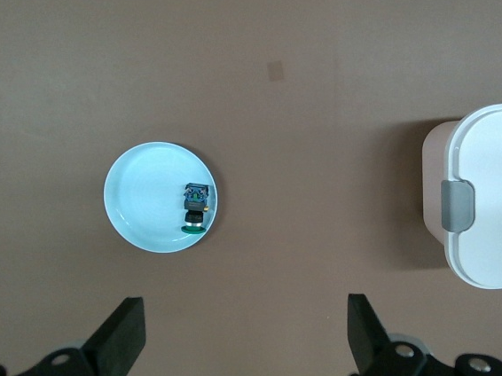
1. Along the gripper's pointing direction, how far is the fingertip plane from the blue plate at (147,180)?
40.5cm
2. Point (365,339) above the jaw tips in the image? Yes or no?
no
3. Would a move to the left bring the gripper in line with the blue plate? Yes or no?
yes
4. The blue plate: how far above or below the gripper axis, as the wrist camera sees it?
up: 1.2cm
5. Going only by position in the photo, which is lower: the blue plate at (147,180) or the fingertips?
the fingertips
